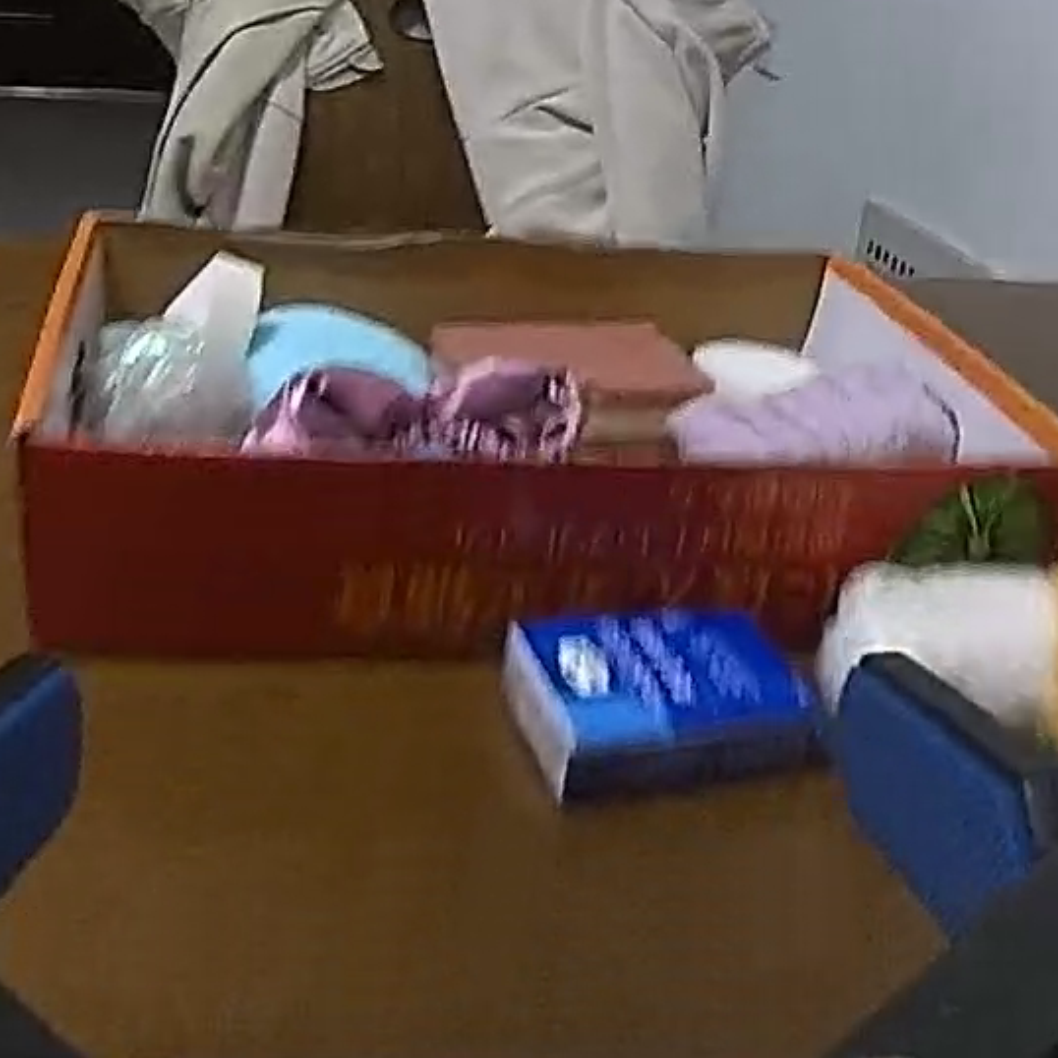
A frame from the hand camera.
distant one of the brown wooden table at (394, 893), the shallow orange cardboard box:
The shallow orange cardboard box
length of the flat blue packet:
0.082 meters
measured depth of the fluffy white-and-yellow plush toy:
0.380 meters
depth at the flat blue packet:
0.377 meters
